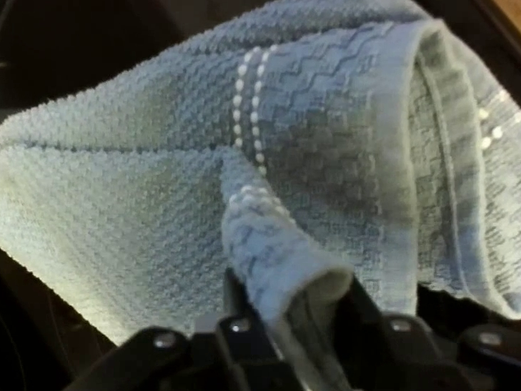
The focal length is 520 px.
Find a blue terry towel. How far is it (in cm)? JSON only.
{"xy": [316, 151], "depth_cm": 18.1}
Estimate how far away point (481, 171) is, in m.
0.17
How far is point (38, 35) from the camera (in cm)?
29.1
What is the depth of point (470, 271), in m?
0.18
